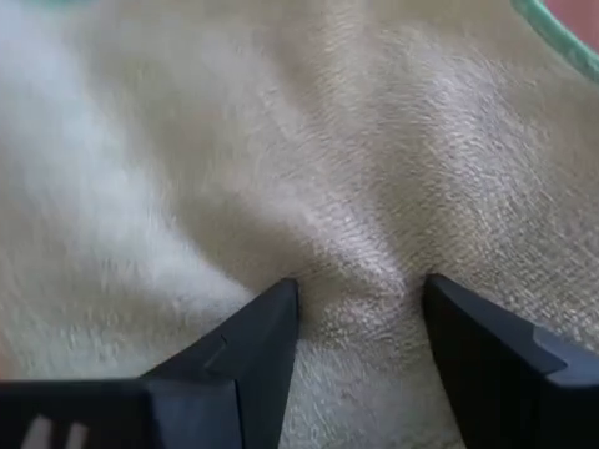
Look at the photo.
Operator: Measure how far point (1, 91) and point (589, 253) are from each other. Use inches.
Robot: Around 6.9 in, point to point.
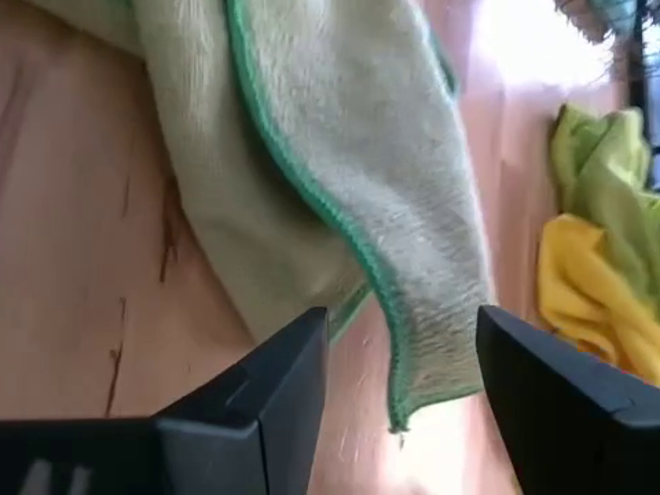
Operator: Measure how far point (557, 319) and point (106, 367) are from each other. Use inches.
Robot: Around 10.7 in, point to point.
